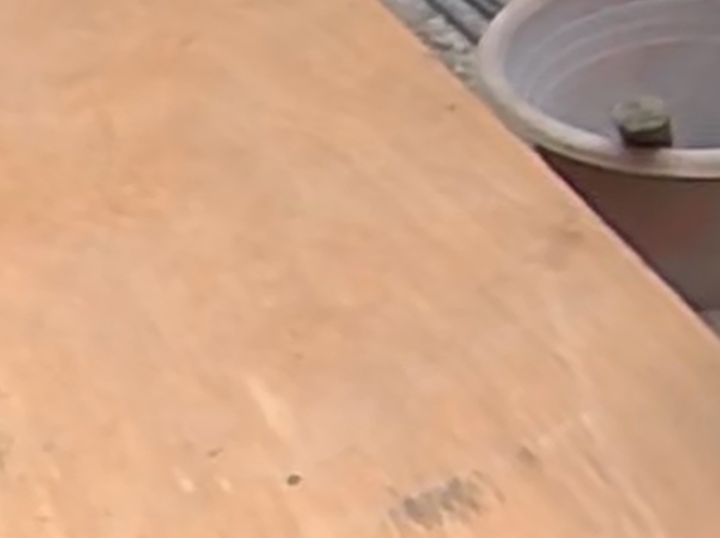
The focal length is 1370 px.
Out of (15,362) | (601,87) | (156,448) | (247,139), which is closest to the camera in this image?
(156,448)

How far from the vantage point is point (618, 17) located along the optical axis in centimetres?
95.0

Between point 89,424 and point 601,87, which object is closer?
point 89,424

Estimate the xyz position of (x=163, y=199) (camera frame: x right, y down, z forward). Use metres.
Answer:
(-0.115, -0.041, 0.807)

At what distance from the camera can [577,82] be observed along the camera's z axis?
0.962 meters

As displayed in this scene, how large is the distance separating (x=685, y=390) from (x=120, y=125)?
444 millimetres

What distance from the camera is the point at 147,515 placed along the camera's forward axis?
61.1 cm

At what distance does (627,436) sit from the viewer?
0.588 m

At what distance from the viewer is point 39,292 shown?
0.763 m

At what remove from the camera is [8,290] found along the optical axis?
2.529ft

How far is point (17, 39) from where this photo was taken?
1.018 metres

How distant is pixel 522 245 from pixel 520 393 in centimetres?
11.1

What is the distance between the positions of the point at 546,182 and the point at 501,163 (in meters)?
0.030

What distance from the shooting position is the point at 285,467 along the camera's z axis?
1.996 ft

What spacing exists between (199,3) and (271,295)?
366mm

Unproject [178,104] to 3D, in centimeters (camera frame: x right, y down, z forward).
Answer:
(-11.8, -10.7, 89.0)

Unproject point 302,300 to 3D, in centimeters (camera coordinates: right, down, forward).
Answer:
(-2.9, 1.6, 69.9)

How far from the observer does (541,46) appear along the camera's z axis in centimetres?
95.9

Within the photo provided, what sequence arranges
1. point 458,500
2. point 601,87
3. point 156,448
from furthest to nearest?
point 601,87 → point 156,448 → point 458,500

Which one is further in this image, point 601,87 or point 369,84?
point 601,87

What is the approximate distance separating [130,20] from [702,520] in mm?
624

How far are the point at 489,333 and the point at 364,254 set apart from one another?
0.106 meters
